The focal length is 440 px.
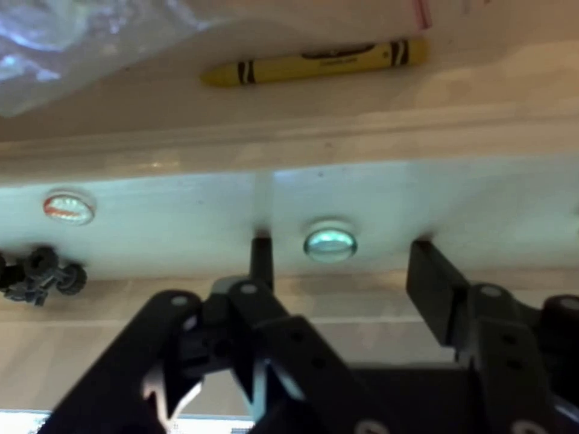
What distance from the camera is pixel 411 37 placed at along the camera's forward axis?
0.17 meters

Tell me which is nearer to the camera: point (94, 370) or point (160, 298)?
point (94, 370)

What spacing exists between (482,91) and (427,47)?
0.03 m

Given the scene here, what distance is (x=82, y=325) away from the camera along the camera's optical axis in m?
0.20

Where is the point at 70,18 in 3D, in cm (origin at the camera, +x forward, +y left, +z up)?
(8.0, 4.1, 3.7)

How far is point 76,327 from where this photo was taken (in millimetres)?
199

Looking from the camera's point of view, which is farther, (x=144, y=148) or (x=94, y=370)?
(x=144, y=148)

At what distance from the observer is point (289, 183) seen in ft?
0.43

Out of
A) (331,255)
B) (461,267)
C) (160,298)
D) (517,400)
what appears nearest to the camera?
(517,400)

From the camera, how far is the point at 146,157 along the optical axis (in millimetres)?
132

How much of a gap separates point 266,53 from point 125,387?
138mm

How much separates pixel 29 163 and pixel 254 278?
82 mm

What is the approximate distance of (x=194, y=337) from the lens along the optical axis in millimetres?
110

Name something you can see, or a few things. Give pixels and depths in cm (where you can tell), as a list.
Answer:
- pale windowsill (183, 226): 15.4 cm
- yellow crayon (316, 62): 17.5 cm
- clear plastic bag (25, 54)
- silver-and-red round cap (69, 208): 14.1 cm
- small black wheeled toy (31, 276): 16.8 cm

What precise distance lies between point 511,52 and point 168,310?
15.9 centimetres

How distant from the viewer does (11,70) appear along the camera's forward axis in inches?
3.57

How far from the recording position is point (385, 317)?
0.19 meters

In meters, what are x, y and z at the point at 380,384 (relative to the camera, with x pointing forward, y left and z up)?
(0.091, -0.018, -0.034)
